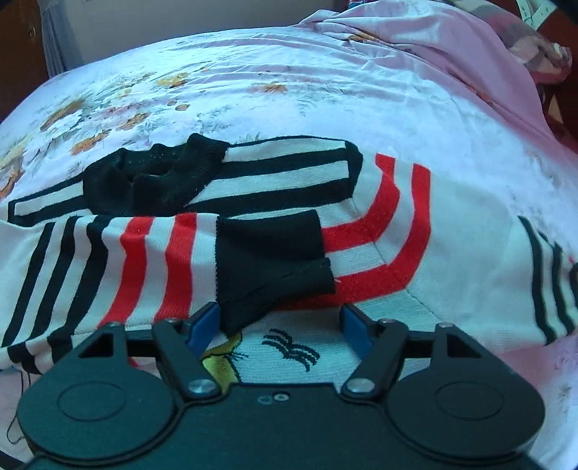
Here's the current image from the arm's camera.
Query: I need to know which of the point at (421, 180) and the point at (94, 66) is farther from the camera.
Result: The point at (94, 66).
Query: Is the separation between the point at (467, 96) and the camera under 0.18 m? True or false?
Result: False.
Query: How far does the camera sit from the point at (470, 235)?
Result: Approximately 0.196 m.
